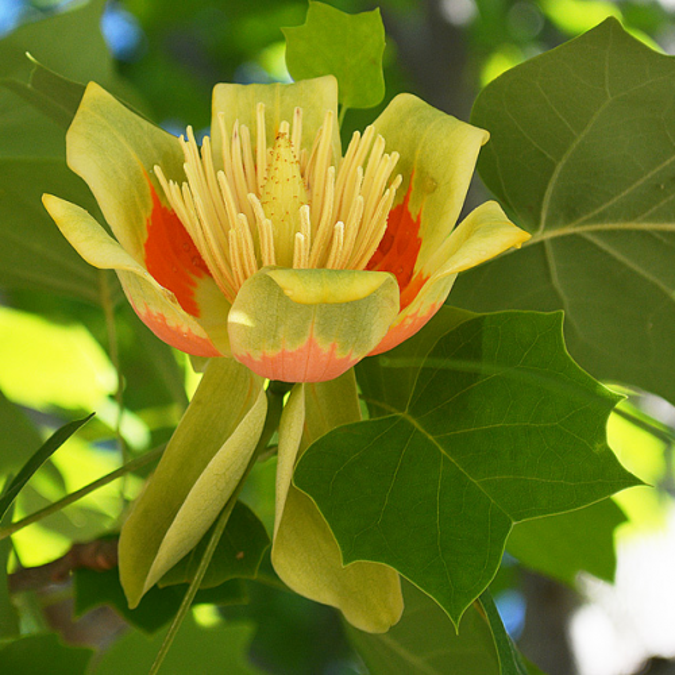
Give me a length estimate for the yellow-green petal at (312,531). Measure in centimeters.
3.8 centimeters
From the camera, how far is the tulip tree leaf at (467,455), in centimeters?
17.3 centimeters
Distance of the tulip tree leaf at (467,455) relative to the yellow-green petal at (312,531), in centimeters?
2.7 centimeters
